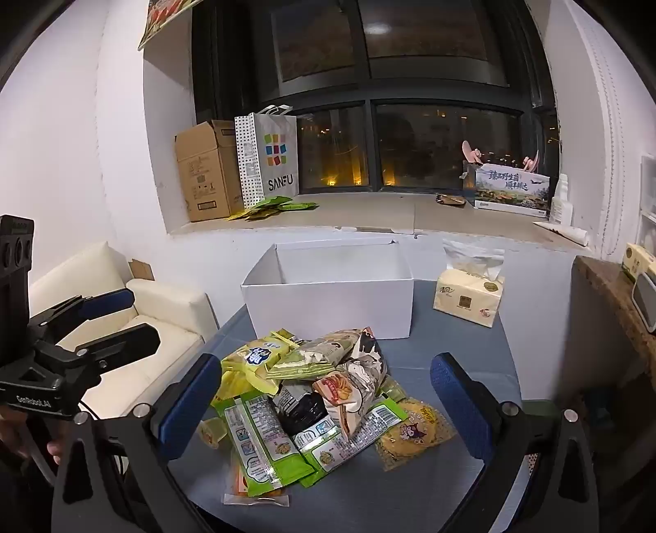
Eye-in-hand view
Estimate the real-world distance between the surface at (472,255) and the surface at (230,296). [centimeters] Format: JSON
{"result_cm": 78.8}
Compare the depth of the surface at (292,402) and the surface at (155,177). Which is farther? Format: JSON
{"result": "surface at (155,177)"}
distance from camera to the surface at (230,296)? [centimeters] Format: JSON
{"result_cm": 88.5}
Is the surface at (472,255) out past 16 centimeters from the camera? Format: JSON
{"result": true}
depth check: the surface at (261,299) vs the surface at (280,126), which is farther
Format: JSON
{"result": "surface at (280,126)"}
